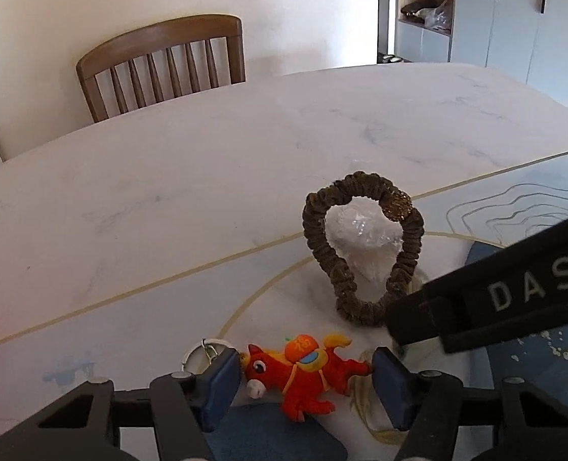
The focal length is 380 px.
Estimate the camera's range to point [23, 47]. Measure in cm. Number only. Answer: 76.4
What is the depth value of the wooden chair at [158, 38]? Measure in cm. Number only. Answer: 86.9
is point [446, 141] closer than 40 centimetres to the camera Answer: yes
